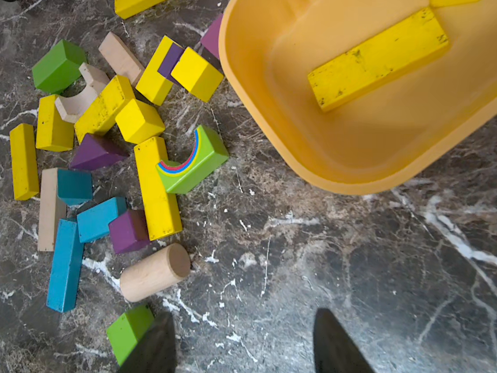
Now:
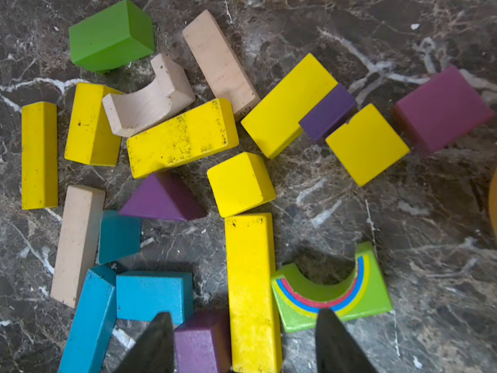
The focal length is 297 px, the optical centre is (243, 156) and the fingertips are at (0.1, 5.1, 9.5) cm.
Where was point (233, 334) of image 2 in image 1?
[147, 216]
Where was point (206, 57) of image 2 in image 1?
[112, 58]
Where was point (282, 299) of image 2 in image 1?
[163, 173]
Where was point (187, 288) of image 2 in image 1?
[121, 204]
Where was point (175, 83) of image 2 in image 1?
[94, 76]
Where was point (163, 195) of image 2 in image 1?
[98, 147]
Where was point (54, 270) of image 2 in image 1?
[39, 235]
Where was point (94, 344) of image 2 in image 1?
[68, 268]
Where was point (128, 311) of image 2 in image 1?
[86, 235]
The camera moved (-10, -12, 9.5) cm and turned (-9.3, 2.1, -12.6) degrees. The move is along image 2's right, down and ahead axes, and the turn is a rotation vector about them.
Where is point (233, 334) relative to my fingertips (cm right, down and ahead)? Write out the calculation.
Match in image 1: (147, 216)
Lens distortion: small
Corrected for the turn = (147, 216) rotated by (9.3, -2.1, 12.6) degrees = (131, 144)
Disparity in y = 144 - 334 = -190 px
Pixels from centre = 144 - 156 = -12 px
Depth = (focal length * move down - pixels from centre * move ahead) / disparity = (297 * (-12) - (-12) * 9.5) / (-190) = (-3564 - (-114)) / (-190) = -3450 / (-190) = 18.2 cm
Right of the camera: about -0.6 cm
Down from the camera: about 10.2 cm
Offset = (right, down, depth) - fingertips = (-0.6, 10.2, 18.2) - (0.1, 5.1, 9.5) = (-0.7, 5.1, 8.7) cm
If I closed now, would that point be between the fingertips? no
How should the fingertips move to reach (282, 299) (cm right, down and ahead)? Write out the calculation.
Match in image 1: (163, 173)
Lens distortion: small
Corrected for the turn = (163, 173) rotated by (9.3, -2.1, 12.6) degrees = (154, 105)
Disparity in y = 105 - 299 = -194 px
Pixels from centre = 105 - 156 = -51 px
Depth = (focal length * move down - pixels from centre * move ahead) / disparity = (297 * (-12) - (-51) * 9.5) / (-194) = (-3564 - (-484.5)) / (-194) = -3079.5 / (-194) = 15.9 cm
Right of the camera: about 2.1 cm
Down from the camera: about 7.1 cm
Offset = (right, down, depth) - fingertips = (2.1, 7.1, 15.9) - (0.1, 5.1, 9.5) = (2.0, 2.0, 6.4) cm
If I closed now, would that point be between the fingertips? no
